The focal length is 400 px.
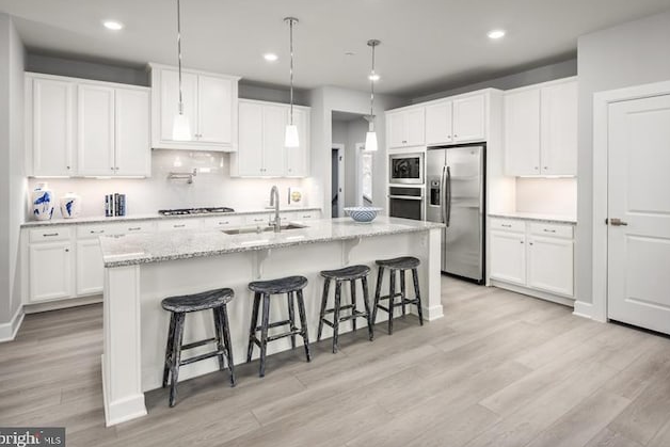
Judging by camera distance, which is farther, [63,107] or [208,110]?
[208,110]

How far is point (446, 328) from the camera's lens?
3.65 m

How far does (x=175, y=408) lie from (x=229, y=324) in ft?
2.22

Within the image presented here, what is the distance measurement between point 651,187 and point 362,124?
192 inches

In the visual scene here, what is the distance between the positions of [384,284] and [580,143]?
2339mm

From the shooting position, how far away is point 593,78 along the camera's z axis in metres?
3.79

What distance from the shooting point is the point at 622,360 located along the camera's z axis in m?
2.99

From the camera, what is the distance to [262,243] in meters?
2.70

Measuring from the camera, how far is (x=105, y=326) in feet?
7.70

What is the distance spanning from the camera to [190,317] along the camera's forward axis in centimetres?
273

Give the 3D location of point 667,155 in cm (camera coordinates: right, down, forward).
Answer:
(275, -57, 336)

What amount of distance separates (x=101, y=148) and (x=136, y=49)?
1154 millimetres

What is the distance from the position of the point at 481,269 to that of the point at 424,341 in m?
2.08

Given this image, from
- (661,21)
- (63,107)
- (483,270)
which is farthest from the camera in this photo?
(483,270)

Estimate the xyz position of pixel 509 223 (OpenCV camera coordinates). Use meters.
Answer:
(2.06, 0.00, 4.79)

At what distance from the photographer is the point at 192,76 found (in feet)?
16.2

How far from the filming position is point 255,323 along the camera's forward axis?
2.91 m

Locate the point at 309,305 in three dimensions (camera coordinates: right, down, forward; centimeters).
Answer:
(-21, 68, 333)

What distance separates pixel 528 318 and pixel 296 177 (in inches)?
147

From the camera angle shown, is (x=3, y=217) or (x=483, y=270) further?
(x=483, y=270)

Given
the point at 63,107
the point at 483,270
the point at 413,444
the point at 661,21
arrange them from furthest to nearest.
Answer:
1. the point at 483,270
2. the point at 63,107
3. the point at 661,21
4. the point at 413,444

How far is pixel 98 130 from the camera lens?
4.49 meters
